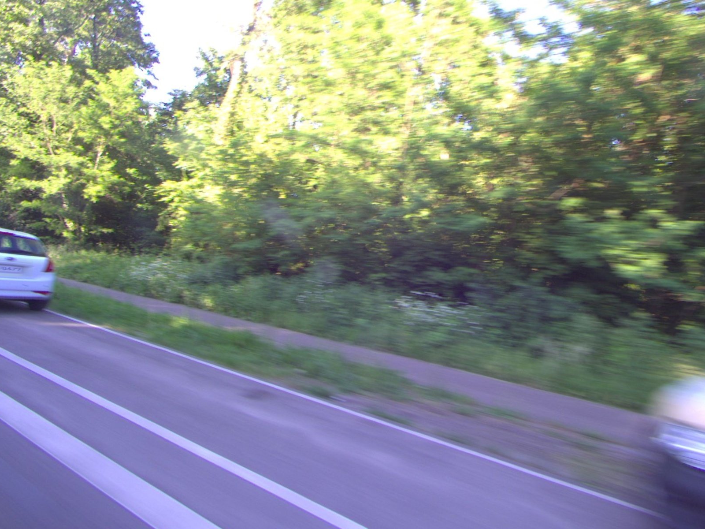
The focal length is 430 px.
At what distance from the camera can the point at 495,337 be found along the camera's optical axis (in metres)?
8.95

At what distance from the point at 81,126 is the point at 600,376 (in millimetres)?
26638

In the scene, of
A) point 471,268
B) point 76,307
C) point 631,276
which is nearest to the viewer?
point 631,276

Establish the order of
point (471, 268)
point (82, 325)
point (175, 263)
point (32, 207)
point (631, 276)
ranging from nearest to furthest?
point (631, 276)
point (82, 325)
point (471, 268)
point (175, 263)
point (32, 207)

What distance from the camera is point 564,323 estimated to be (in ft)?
27.5

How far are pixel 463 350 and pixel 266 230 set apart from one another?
7.90 m

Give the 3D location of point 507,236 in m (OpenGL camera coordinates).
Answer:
(4.04, 0.70, -11.10)

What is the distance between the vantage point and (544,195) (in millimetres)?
10985

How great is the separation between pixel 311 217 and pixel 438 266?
3932 mm

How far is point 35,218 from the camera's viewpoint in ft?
87.9

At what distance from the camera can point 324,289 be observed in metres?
12.0

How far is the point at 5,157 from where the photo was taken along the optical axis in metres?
24.9

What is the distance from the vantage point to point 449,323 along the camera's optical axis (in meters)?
9.09

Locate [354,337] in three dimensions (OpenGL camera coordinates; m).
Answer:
(0.07, -1.57, -9.79)

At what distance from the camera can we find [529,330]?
8.64 m

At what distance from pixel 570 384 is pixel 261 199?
11.2 meters

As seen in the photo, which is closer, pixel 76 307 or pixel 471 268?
pixel 76 307

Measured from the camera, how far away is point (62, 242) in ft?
83.3

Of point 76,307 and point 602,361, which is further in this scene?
point 76,307

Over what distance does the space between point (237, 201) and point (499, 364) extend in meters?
9.12

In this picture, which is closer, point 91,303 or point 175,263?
point 91,303

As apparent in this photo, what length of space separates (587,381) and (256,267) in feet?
32.7

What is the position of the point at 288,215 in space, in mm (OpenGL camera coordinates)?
(-1950, 1437, -13586)
